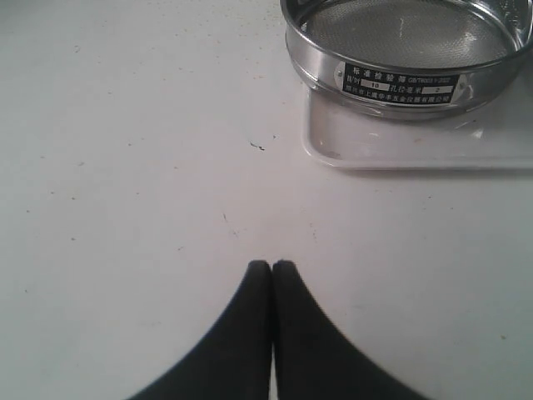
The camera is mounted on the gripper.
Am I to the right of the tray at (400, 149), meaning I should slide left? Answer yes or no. no
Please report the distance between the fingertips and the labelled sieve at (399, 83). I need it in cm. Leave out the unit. 15
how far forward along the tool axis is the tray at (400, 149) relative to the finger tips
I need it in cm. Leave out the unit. 19
